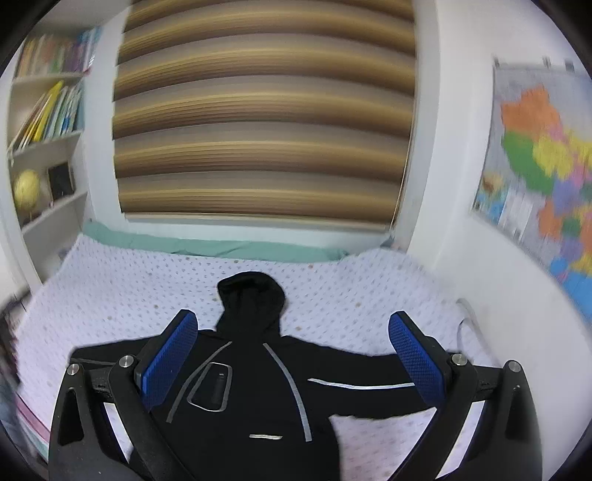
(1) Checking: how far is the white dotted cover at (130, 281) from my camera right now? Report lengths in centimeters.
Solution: I'd say 87.1 centimeters.
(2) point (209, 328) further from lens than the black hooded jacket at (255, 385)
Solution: yes
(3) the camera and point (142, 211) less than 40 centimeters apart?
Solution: no
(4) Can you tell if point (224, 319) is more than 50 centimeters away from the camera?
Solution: yes
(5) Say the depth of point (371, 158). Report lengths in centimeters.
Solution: Maybe 90.8 centimeters.
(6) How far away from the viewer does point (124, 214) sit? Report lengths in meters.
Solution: Close to 0.994 meters.
